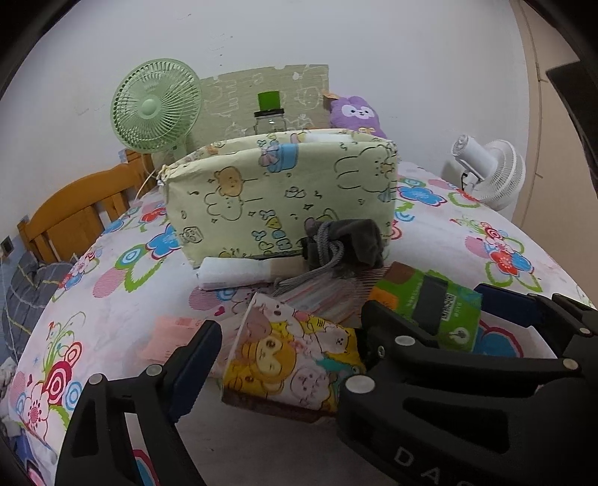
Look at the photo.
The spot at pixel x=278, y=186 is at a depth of 16.7 centimetres.
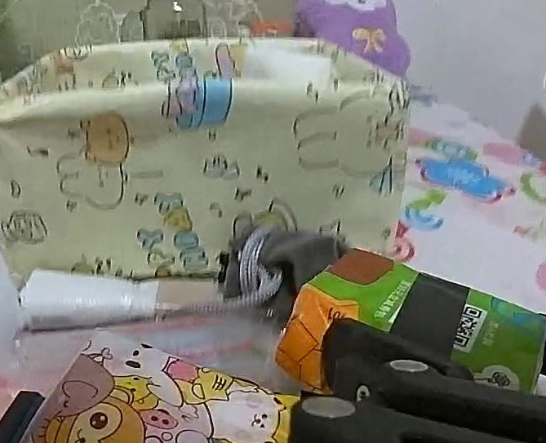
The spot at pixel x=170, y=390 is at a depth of 10.3 centimetres.
